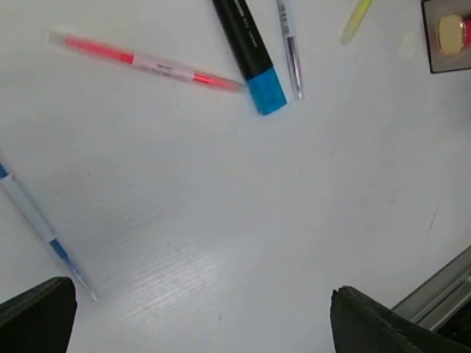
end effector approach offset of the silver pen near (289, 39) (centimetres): 30.1
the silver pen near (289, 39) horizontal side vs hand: right
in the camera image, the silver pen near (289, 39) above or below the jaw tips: above
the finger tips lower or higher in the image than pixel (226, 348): higher
